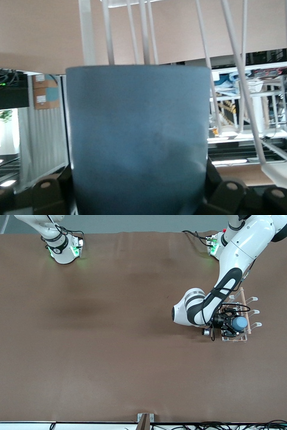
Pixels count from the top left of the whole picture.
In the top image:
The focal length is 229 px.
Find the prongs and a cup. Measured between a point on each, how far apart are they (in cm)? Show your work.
Prongs: at (144, 14), depth ≈ 13.8 cm
Cup: at (138, 137), depth ≈ 8.6 cm
Offset across the image ≈ 6.2 cm
Depth offset = 13.8 - 8.6 = 5.2 cm
Straight-line distance = sqrt(offset across the image^2 + depth offset^2) = sqrt(6.2^2 + 5.2^2) = 8.1 cm
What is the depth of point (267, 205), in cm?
10.0
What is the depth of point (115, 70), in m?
0.083
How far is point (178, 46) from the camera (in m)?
0.548
